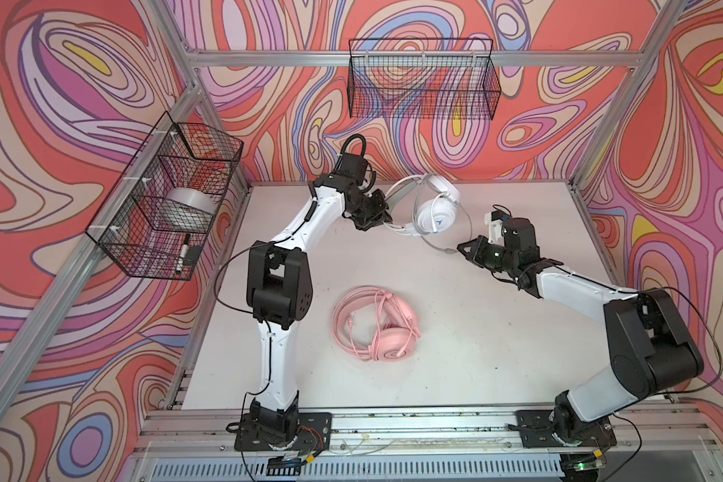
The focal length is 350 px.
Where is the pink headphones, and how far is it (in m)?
(398, 335), 0.794 m
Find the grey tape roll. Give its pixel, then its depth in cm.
(198, 200), 75.1 cm
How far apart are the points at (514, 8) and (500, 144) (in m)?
0.418
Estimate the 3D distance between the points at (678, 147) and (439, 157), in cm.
65.0
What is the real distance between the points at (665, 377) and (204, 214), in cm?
82.7
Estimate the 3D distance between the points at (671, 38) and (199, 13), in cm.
117.4
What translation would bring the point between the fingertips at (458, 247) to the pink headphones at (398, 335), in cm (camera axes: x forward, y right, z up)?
-13.2, -16.3, -19.1
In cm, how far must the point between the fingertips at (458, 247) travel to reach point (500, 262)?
14.6
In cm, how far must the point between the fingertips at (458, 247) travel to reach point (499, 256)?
14.9
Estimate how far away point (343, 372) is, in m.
0.835
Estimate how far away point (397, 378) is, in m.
0.822
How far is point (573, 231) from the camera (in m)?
1.108
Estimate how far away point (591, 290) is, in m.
0.552
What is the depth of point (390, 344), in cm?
78.3
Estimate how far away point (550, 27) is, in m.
0.886
